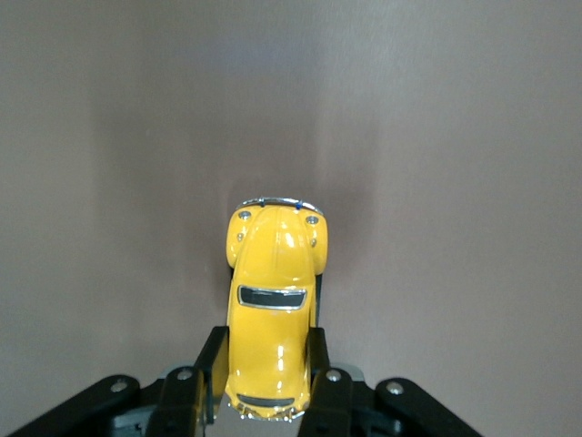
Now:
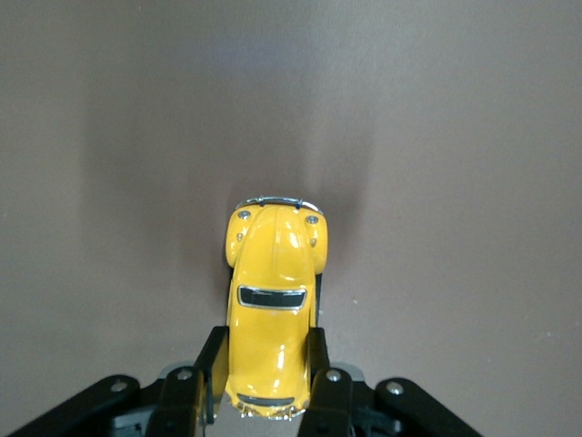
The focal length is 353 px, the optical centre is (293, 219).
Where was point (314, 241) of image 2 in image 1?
moved
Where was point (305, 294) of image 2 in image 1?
moved
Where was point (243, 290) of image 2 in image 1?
moved
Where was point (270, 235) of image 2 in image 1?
moved
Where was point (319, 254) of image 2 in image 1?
moved
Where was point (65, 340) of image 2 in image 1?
out of view
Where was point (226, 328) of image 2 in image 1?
on the gripper
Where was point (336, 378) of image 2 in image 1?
on the gripper
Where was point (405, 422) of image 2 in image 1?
on the gripper
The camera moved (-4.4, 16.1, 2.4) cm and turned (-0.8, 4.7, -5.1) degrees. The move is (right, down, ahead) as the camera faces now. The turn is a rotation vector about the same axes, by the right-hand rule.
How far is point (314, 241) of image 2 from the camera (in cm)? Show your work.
Match in image 1: it moved, so can't triangulate
Estimated depth ~ 16.2 cm
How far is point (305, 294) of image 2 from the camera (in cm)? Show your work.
Match in image 1: it moved, so can't triangulate
Estimated depth ~ 15.3 cm
